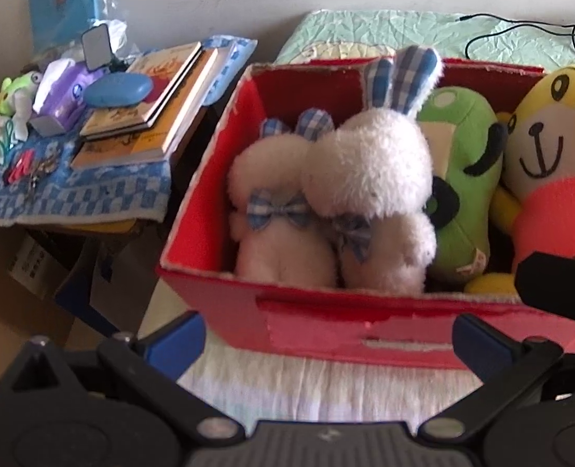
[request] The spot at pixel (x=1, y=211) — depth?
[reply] Somewhere near 52.4 cm.
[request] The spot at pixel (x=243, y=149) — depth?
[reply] Somewhere near 28.7 cm.
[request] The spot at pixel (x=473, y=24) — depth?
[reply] Somewhere near 49.7 cm.
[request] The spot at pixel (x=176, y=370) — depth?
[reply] Somewhere near 11.6 cm.
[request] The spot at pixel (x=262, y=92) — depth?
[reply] Somewhere near 30.6 cm.
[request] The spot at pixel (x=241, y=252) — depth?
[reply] Somewhere near 25.4 cm.
